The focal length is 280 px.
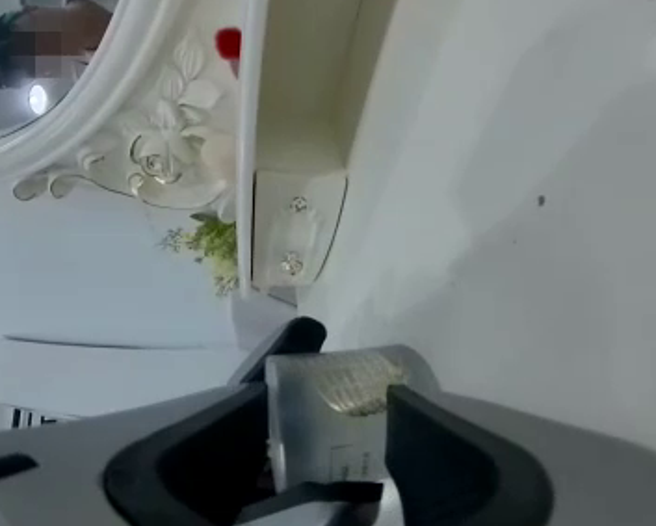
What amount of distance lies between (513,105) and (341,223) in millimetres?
178

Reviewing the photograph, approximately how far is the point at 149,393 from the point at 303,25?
1.040 metres

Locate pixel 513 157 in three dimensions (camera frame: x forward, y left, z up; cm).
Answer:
(8.0, -6.2, 3.5)

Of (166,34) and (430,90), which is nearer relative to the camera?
(430,90)

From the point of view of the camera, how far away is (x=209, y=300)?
0.640 metres

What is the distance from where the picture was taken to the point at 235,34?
0.126 m

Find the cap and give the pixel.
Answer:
[328,406]

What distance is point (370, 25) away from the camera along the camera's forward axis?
170 mm

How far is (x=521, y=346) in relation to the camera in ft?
0.264

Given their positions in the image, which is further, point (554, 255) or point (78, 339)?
point (78, 339)

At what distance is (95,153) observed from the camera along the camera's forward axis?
0.247 metres

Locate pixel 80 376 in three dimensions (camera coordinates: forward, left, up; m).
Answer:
(0.741, 0.845, -0.398)

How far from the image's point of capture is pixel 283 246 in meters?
0.260

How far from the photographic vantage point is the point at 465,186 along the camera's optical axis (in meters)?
0.105

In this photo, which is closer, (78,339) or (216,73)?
(216,73)

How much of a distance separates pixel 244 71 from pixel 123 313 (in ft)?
2.465

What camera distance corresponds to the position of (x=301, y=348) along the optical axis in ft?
0.513

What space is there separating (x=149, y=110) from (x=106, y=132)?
2.26 inches
